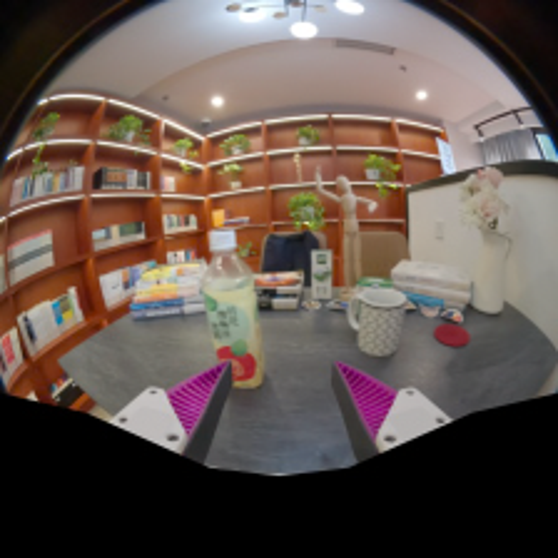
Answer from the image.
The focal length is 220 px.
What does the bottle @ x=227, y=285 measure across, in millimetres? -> 60 millimetres.
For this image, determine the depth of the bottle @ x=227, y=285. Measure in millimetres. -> 233 millimetres.
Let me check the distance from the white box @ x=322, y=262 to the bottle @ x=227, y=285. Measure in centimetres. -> 37.5 centimetres.
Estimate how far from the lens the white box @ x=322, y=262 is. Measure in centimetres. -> 56.6 centimetres.
